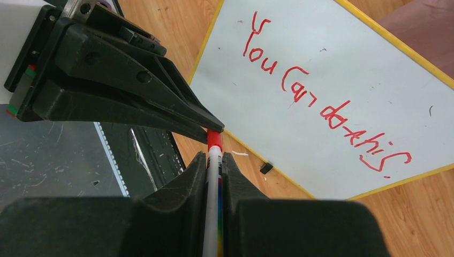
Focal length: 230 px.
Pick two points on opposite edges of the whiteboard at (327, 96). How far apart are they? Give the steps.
Actual span: about 33.7 cm
Endpoints: (217, 16), (429, 171)
Span in the image = sqrt((429 - 217)^2 + (171 - 16)^2) = 263 px
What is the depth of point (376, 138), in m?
0.298
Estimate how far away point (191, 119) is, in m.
0.177
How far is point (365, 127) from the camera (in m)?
0.295
